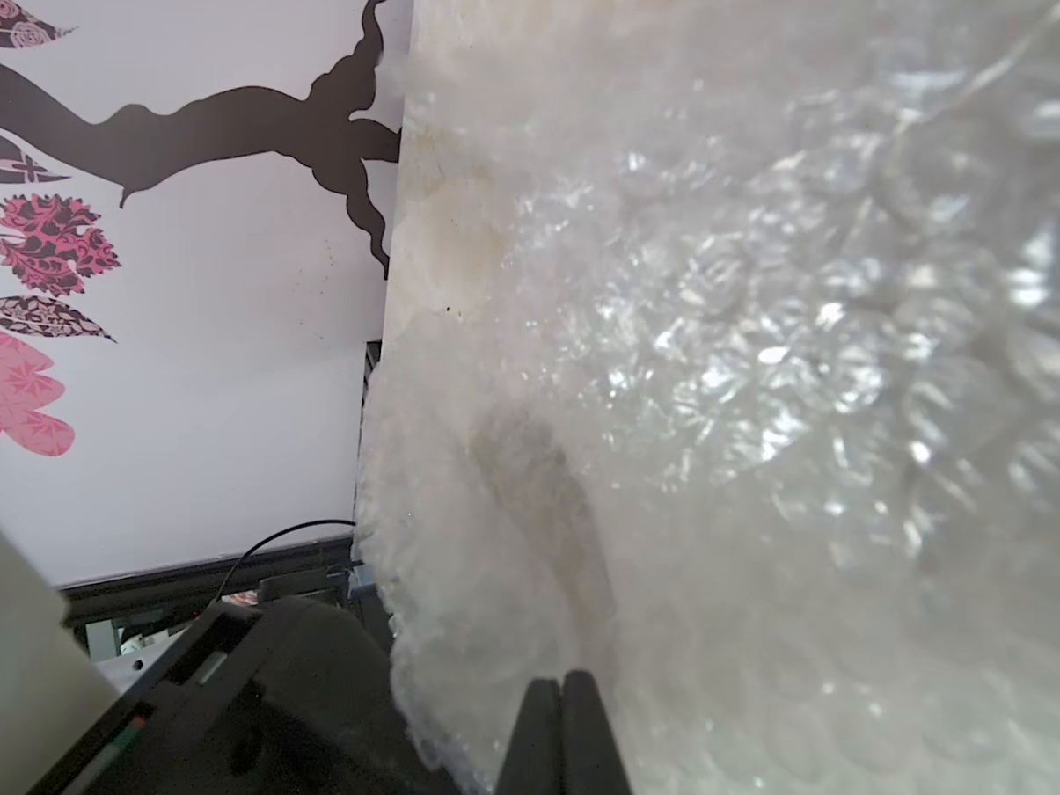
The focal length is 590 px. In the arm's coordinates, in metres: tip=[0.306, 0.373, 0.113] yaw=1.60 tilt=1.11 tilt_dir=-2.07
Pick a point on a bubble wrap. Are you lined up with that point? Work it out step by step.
Bubble wrap: at (968, 546)
Going straight down, the gripper lands at: (916, 603)
Offset right in the image ~ 0.011 m
Offset up in the image ~ 0.017 m
Image right, in the arm's axes = (cos(yaw), sin(yaw)) = (cos(1.60), sin(1.60)) = (-0.029, 1.000)
Image up, in the arm's axes = (-sin(yaw), cos(yaw)) = (-1.000, -0.029)
Move = offset right * image right + offset up * image up = 0.011 * (-0.029, 1.000) + 0.017 * (-1.000, -0.029) = (-0.017, 0.011) m
New position = tip + move = (0.306, 0.373) + (-0.017, 0.011) = (0.289, 0.384) m
Length of the move = sqrt((-0.017)**2 + 0.011**2) = 0.02025 m
Lined up (within 0.02 m)? 0.02025 >= 0.02, so no
